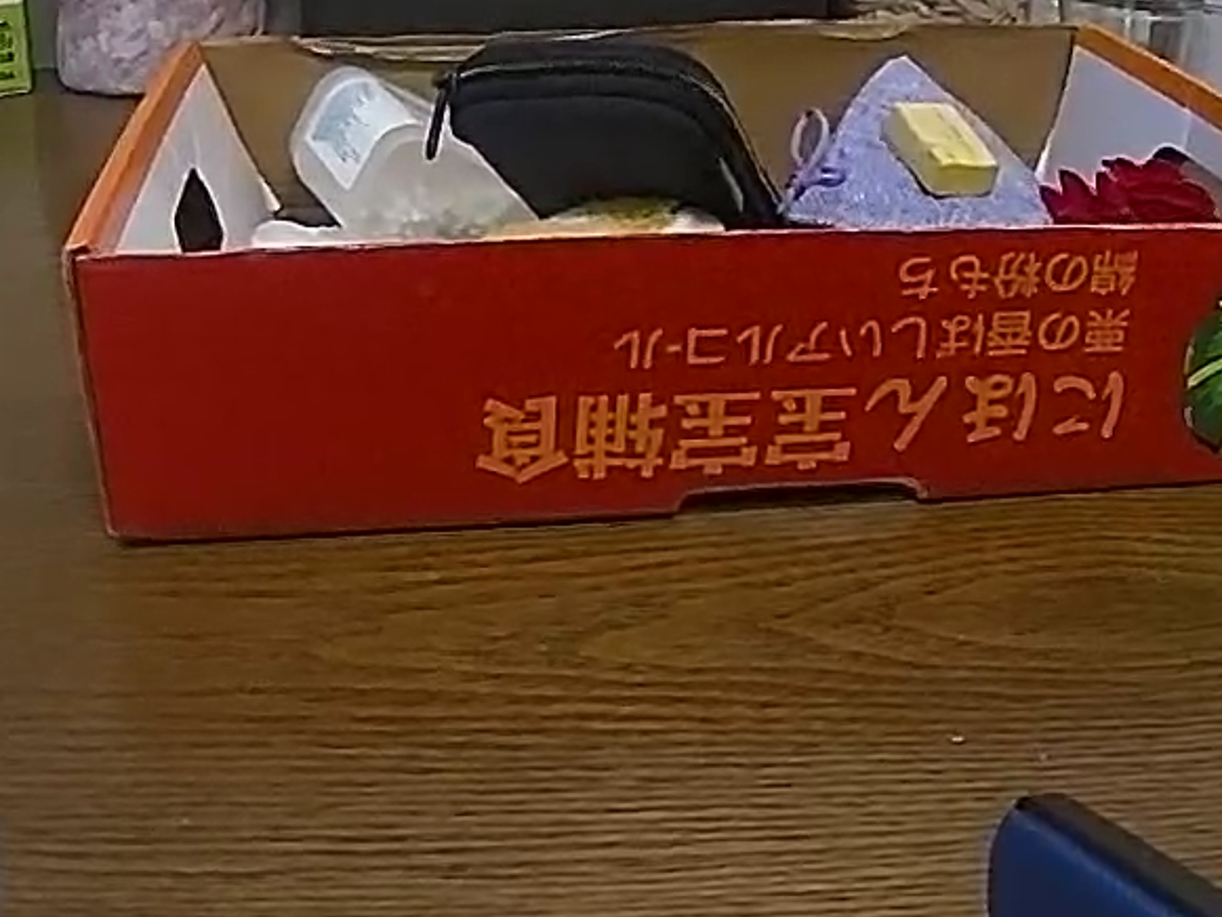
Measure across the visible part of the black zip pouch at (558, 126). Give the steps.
Actual size ≈ 8.4 cm
Endpoints: (428, 121), (747, 135)
Size in the image = sqrt((747 - 428)^2 + (135 - 121)^2) = 319 px
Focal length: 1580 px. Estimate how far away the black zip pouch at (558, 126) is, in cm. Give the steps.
Distance from the camera = focal length * actual size / size in the image = 1580 * 8.4 / 319 = 41.6 cm
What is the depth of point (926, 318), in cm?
35.4
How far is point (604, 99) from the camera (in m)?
0.397
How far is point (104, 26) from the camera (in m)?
0.777
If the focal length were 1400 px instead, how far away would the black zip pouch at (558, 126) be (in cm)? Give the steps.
Distance from the camera = focal length * actual size / size in the image = 1400 * 8.4 / 319 = 36.9 cm
